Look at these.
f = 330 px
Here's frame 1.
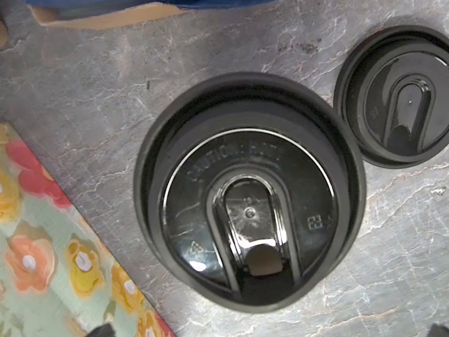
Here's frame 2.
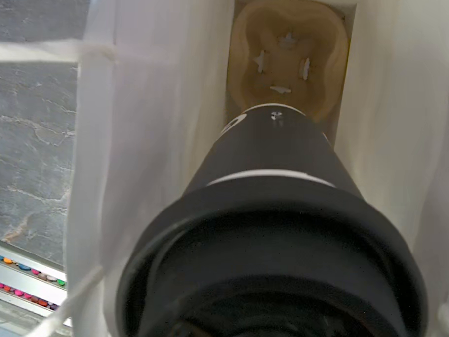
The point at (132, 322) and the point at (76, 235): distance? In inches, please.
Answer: Around 1.4 inches.
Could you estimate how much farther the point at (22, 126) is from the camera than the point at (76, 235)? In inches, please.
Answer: Around 10.7 inches.
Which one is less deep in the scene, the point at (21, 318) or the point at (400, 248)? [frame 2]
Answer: The point at (400, 248).
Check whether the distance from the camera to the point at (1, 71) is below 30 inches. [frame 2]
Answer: Yes.
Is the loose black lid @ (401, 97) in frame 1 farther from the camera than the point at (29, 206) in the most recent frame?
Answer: No.
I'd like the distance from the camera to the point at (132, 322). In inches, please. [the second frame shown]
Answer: Around 3.6 inches.
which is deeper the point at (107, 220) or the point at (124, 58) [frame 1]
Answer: The point at (107, 220).
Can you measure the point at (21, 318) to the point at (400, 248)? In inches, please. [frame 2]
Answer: Around 18.6 inches.
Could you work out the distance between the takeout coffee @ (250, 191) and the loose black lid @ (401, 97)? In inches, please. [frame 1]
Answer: Around 5.5 inches.
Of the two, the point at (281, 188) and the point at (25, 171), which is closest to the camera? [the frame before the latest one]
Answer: The point at (281, 188).
